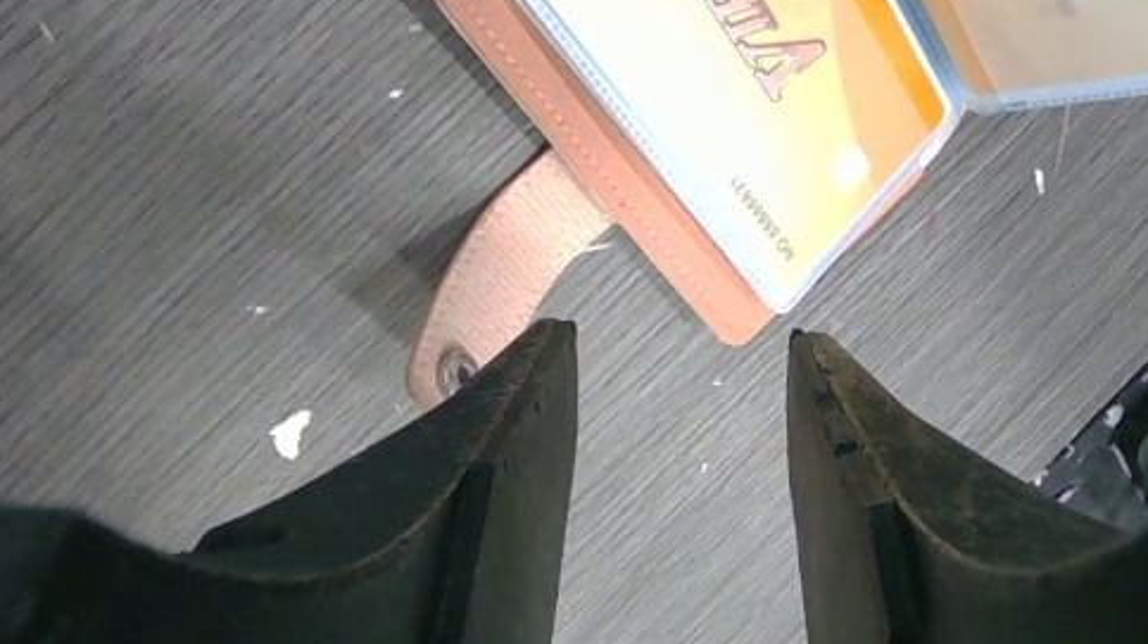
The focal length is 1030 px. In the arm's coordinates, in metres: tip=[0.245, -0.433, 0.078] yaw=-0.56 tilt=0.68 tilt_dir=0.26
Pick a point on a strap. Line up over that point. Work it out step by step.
Strap: pixel (543, 222)
Where the gripper would land: (539, 214)
Error right in the picture ≈ 0.001 m
Error up in the picture ≈ -0.002 m
Picture right, in the arm's axes = (cos(yaw), sin(yaw)) = (cos(-0.56), sin(-0.56)) = (0.847, -0.531)
Picture up, in the arm's axes = (-sin(yaw), cos(yaw)) = (0.531, 0.847)
Move = error right * picture right + error up * picture up = 0.001 * (0.847, -0.531) + (-0.002) * (0.531, 0.847) = (0.000, -0.002) m
Goal = tip + move = (0.245, -0.433) + (0.000, -0.002) = (0.245, -0.435) m
Length of the move = sqrt(0.000^2 + (-0.002)^2) = 0.002 m
Lined up already (within 0.02 m)? 0.002 < 0.02, so yes
